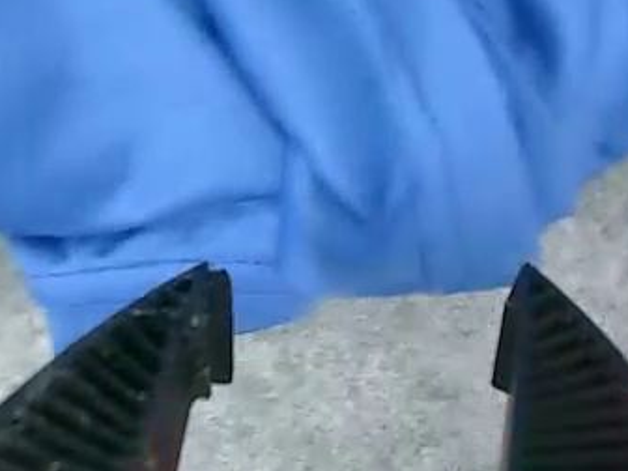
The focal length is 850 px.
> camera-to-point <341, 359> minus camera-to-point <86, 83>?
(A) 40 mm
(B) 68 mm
(B)
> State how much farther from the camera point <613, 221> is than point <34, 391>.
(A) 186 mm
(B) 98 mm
(B)
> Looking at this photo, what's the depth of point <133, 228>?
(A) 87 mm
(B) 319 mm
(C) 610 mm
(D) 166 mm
(D)
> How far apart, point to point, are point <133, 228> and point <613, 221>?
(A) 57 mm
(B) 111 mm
(B)
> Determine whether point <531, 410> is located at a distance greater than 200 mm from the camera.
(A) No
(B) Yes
(A)
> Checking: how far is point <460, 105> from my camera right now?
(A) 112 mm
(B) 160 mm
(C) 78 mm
(B)
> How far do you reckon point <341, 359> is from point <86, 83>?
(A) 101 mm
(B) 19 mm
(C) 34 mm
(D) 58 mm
(A)
